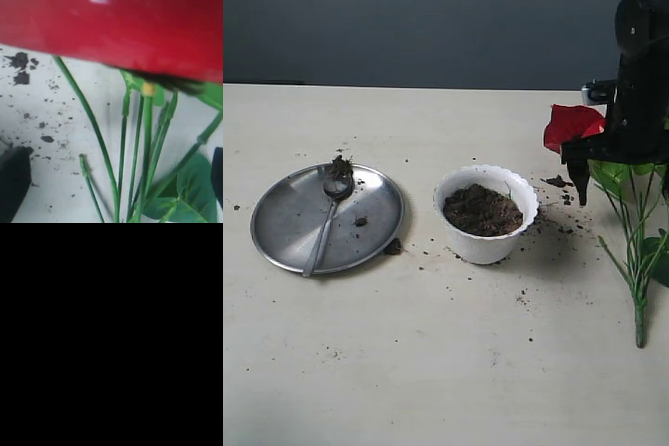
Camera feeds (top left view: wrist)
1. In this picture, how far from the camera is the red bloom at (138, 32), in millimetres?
48 millimetres
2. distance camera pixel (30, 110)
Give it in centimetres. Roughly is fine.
16 centimetres
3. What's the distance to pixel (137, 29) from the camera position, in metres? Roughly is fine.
0.05 metres
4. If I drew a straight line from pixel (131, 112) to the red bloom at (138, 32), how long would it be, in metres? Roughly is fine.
0.12 metres
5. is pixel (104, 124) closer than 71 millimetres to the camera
No
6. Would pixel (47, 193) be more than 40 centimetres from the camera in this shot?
No
